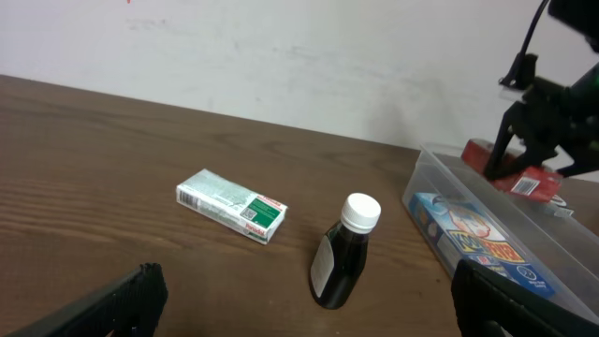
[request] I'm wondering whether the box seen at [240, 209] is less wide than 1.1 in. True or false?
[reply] False
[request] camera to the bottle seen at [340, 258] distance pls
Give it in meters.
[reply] 0.261 m
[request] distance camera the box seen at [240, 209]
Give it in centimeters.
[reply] 33.5 cm
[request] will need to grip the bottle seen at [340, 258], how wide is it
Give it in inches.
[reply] 1.7 in
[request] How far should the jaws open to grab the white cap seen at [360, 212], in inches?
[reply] 1.1 in
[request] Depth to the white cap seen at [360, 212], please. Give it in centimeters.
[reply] 24.3 cm
